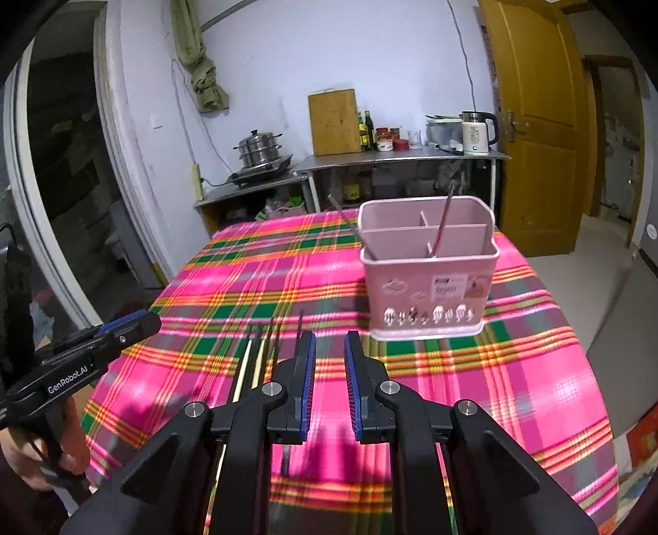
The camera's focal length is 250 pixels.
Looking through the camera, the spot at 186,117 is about 119.5 centimetres away.
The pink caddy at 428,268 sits 23.1 centimetres from the camera.
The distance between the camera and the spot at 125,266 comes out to 227.9 centimetres.
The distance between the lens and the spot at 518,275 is 32.1 centimetres.
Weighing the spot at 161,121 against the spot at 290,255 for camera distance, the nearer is the spot at 290,255.
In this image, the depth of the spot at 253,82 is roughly 131.2 centimetres.
